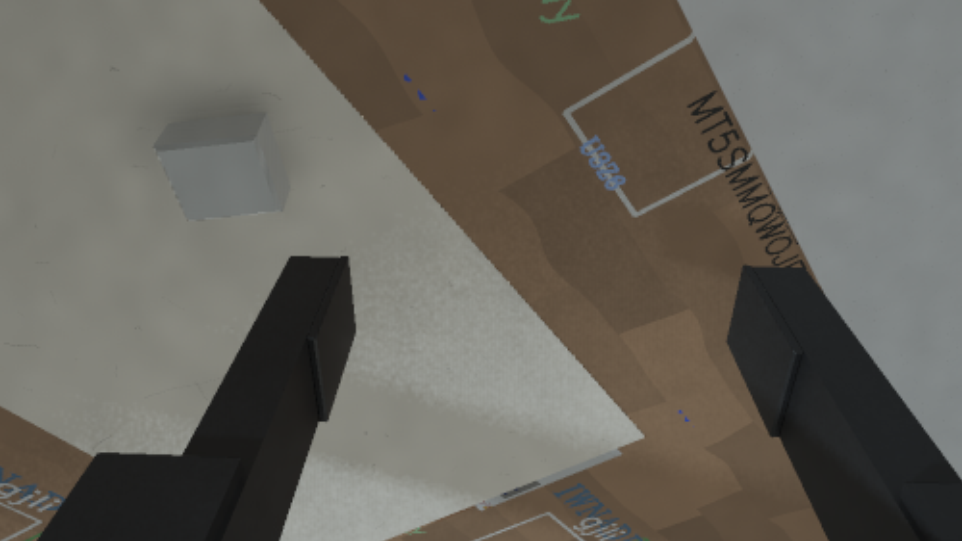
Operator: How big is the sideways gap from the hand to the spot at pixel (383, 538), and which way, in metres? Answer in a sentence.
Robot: Relative to the jaws, the side-to-side position of the spot at pixel (383, 538) is 0.074 m left.
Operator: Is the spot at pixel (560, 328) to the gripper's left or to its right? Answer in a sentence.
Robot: In the photo, the spot at pixel (560, 328) is found to the right of the gripper.
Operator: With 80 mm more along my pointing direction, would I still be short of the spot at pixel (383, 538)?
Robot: yes
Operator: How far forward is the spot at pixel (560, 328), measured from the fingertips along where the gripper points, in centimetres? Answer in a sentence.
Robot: The approach-axis offset between the TCP and the spot at pixel (560, 328) is 10.9 cm.
